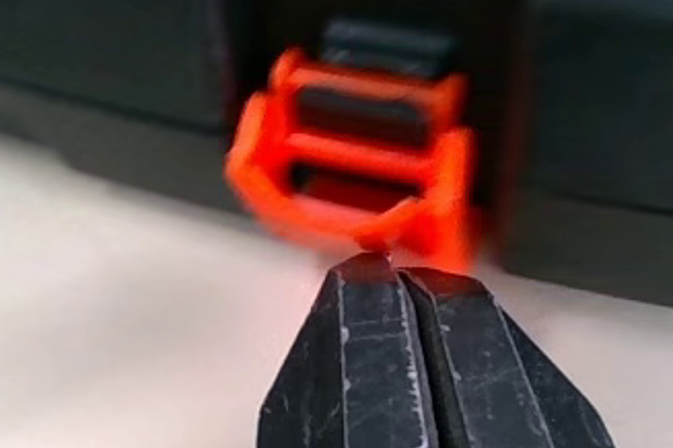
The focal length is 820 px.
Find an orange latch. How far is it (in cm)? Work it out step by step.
Position in the image: (324, 183)
Opposite edges: (234, 138), (470, 175)
Size in pixels = √((470 - 234)² + (175 - 138)²) = 239 px
Physical size ≈ 3.0 cm
Depth = focal length × physical size / size in pixels = 820 × 3.0 / 239 = 10.3 cm
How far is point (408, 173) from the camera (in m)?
0.103
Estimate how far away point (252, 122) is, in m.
0.102
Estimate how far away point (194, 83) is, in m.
0.104
